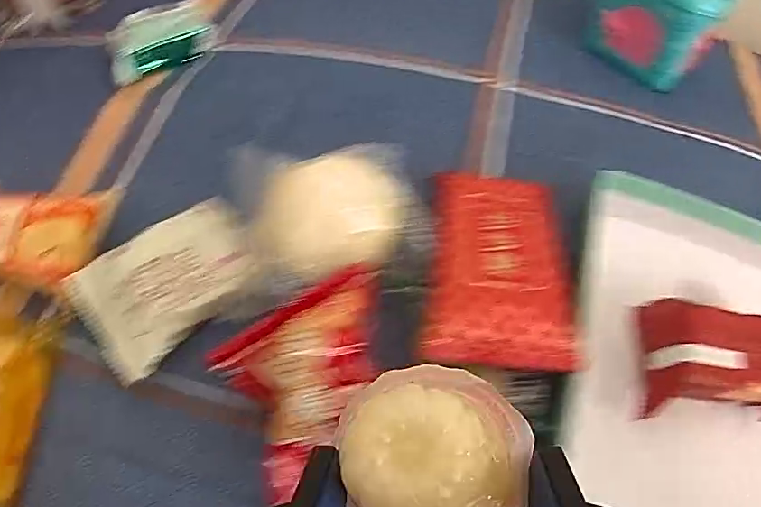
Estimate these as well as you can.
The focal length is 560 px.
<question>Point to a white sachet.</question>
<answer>155,288</answer>
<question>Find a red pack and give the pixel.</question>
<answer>709,358</answer>
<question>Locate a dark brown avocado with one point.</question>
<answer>Dark brown avocado not found</answer>
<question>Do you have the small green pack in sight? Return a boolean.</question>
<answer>True</answer>
